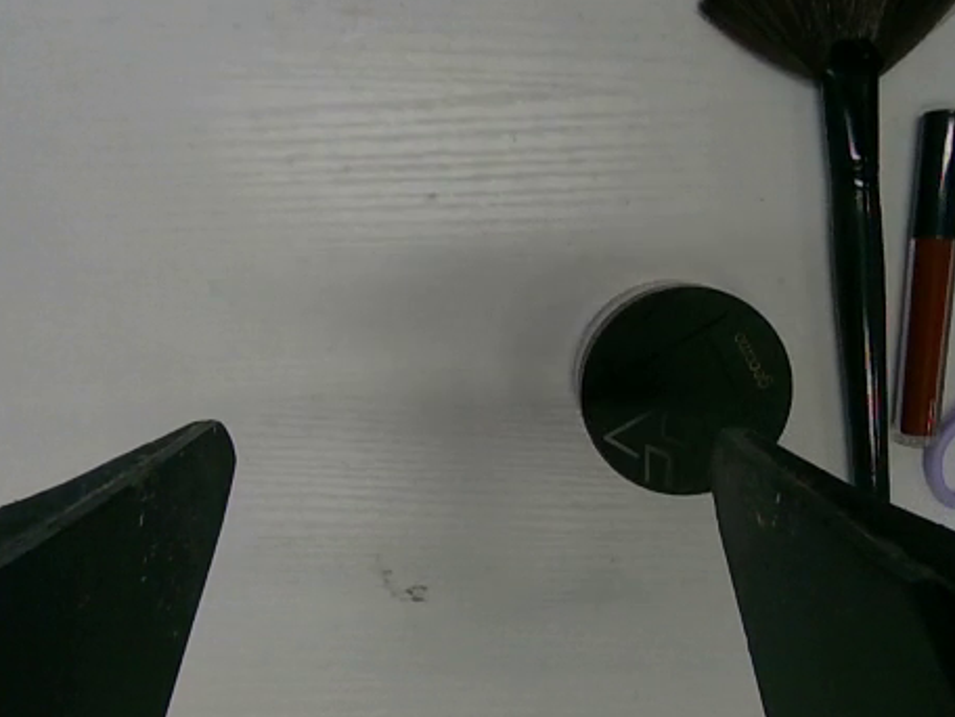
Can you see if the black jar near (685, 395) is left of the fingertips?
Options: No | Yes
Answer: No
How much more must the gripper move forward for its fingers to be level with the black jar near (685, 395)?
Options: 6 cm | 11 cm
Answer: 6 cm
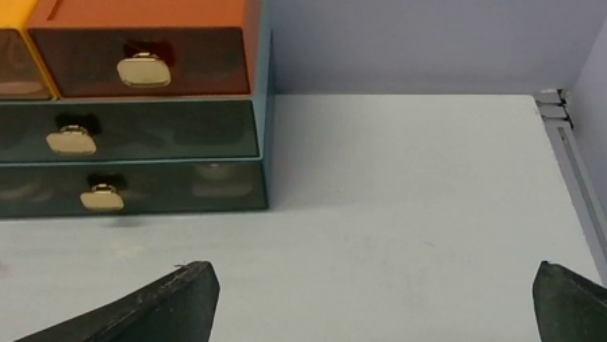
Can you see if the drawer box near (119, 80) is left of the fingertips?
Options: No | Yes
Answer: Yes
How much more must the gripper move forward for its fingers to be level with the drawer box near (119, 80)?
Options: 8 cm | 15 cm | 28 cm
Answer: 28 cm
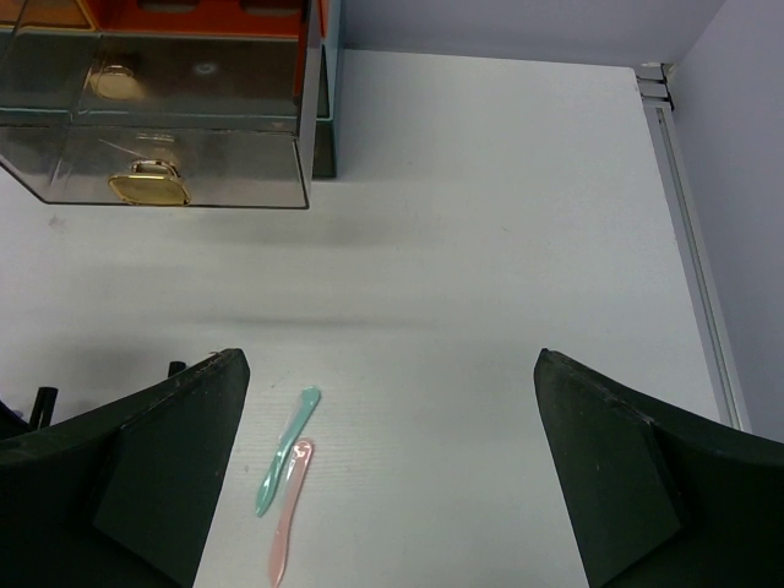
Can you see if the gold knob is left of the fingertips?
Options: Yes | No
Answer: Yes
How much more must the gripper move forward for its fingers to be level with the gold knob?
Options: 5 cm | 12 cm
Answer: 12 cm
